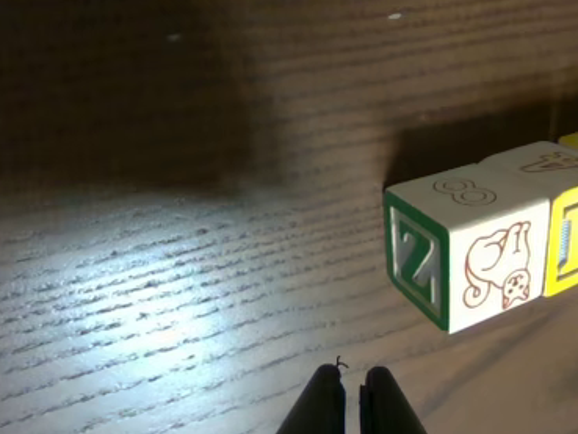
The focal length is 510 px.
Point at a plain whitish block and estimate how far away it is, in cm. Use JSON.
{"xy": [466, 220], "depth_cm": 11.4}
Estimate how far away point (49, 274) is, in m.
0.10
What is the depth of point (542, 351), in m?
0.20
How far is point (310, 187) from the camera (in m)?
0.12
